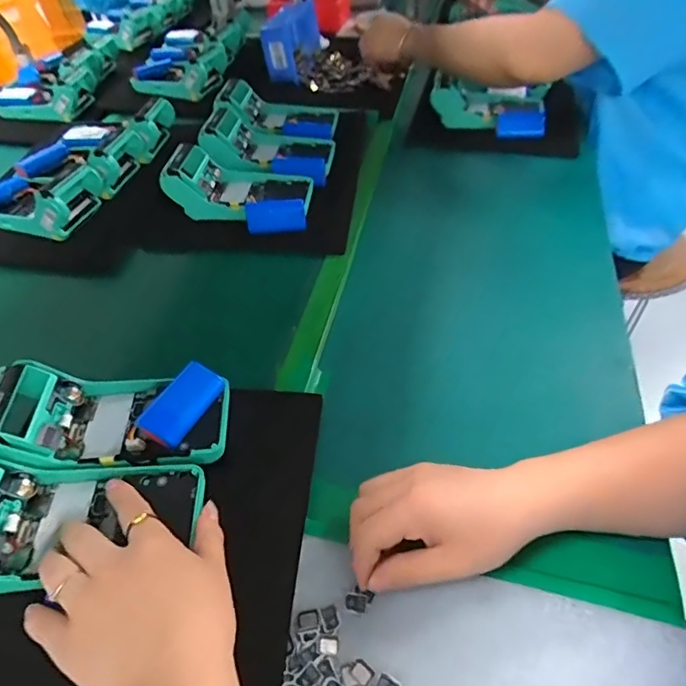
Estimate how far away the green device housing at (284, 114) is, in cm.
71.0
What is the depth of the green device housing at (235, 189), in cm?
58.9
